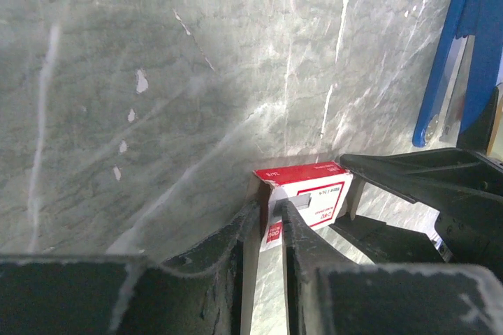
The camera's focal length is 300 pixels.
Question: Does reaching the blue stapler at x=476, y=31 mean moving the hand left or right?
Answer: right

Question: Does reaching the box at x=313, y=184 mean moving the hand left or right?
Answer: right

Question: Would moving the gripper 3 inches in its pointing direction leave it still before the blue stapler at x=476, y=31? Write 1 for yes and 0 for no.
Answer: 1

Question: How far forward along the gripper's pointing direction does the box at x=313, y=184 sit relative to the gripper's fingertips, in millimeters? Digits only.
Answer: 14

